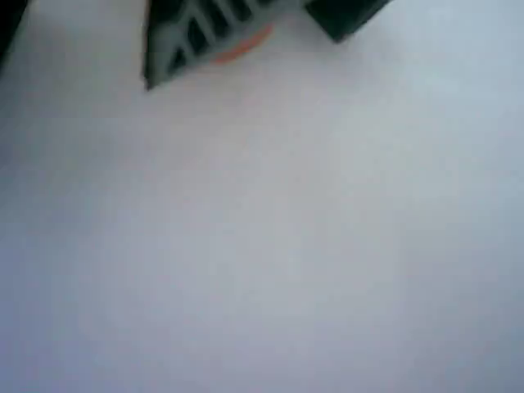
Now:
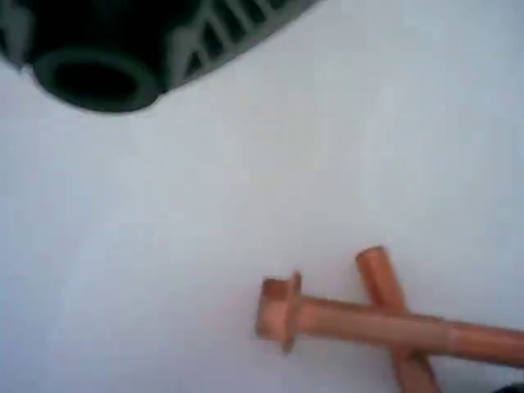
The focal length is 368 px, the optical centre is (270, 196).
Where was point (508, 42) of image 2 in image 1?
out of view
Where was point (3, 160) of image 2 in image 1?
[112, 378]
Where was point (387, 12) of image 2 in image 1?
out of view
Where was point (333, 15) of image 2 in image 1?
out of view
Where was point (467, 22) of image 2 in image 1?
out of view
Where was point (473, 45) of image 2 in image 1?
out of view
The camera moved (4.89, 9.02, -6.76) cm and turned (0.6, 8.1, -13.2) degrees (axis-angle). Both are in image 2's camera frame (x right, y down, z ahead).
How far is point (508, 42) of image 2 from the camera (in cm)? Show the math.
In image 1: out of view, so can't triangulate
Depth by eye ≈ 19.9 cm
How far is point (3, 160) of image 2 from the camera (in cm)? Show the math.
In image 1: (112, 378)
Lens distortion: small
Without the rotation = (112, 378) rotated by (-0.6, -8.1, 13.2) degrees = (3, 347)
Parallax in y = 347 − 160 = 187 px
Pixels from centre = 347 − 196 = 151 px
Depth = (focal length × move down − pixels from centre × move ahead) / parallax = (368 × 9.02 − 151 × (-6.76)) / 187 = (3319.36 − (-1020.76)) / 187 = 4340.12 / 187 = 23.2 cm
